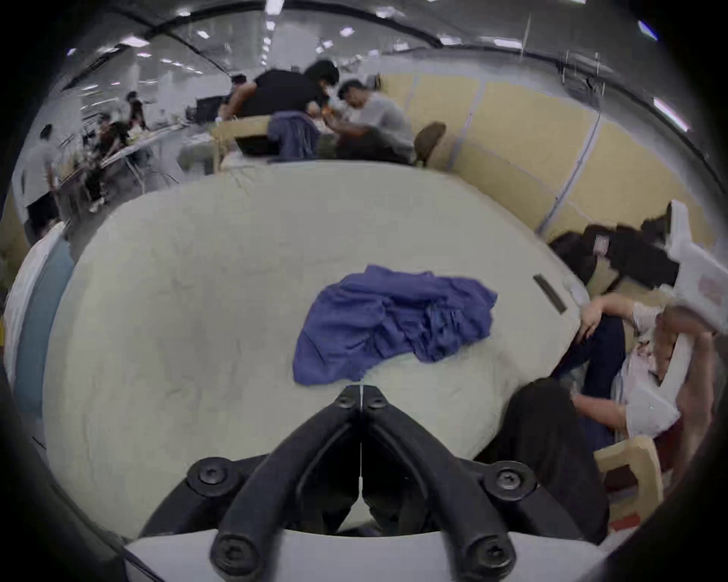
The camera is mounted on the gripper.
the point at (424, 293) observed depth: 13.6 inches
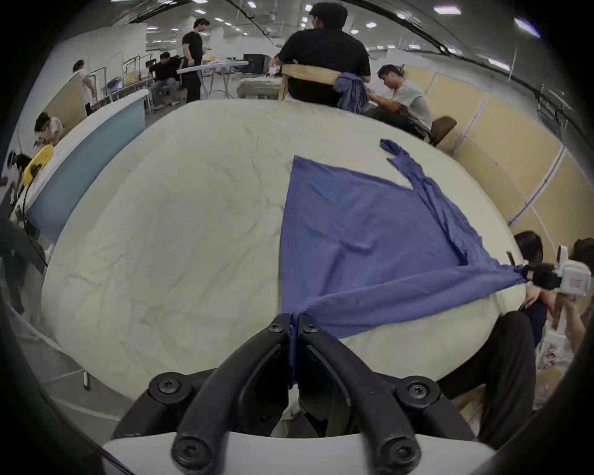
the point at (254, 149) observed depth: 15.6 inches
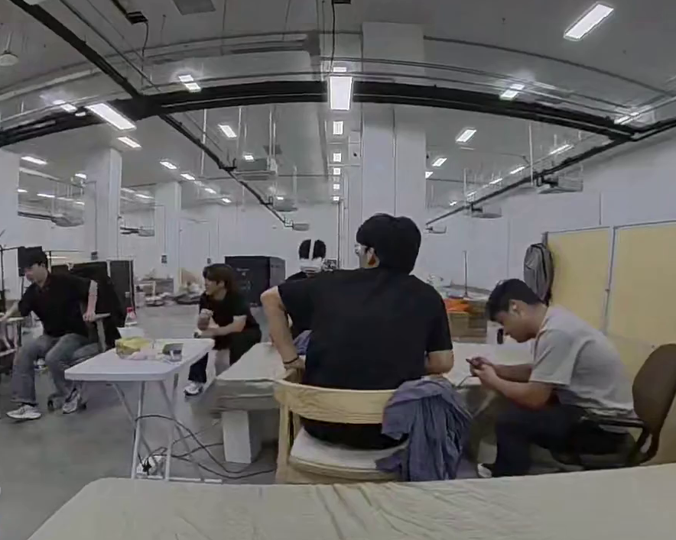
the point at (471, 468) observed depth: 80.7 inches
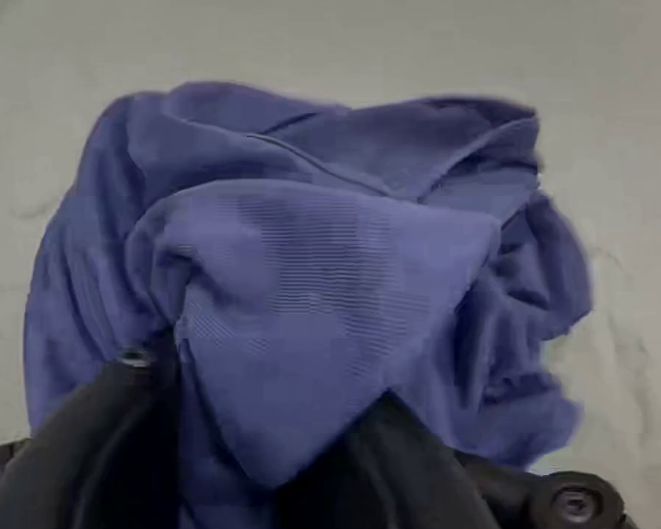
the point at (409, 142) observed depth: 5.6 inches
